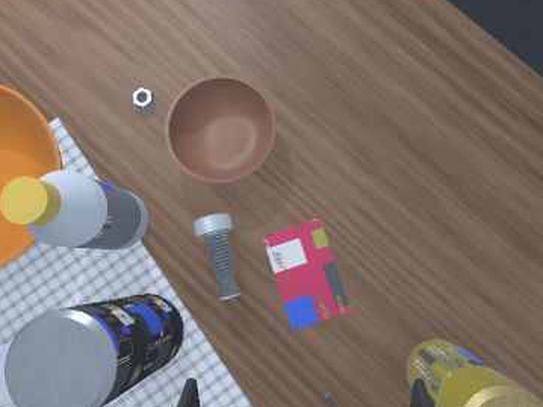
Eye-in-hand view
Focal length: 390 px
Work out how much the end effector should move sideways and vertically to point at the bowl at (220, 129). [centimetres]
Left 8.0 centimeters and up 3.1 centimeters.
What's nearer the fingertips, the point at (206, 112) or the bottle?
The bottle.
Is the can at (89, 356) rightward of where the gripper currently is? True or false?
False.
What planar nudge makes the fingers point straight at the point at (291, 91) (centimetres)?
Left 1.5 centimeters and up 6.2 centimeters.
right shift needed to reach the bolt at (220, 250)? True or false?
False.
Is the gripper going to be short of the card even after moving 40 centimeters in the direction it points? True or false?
False.
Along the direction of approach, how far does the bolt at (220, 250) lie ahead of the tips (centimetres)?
~20.7 centimeters.
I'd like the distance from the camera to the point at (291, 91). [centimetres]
~36.7 centimeters.
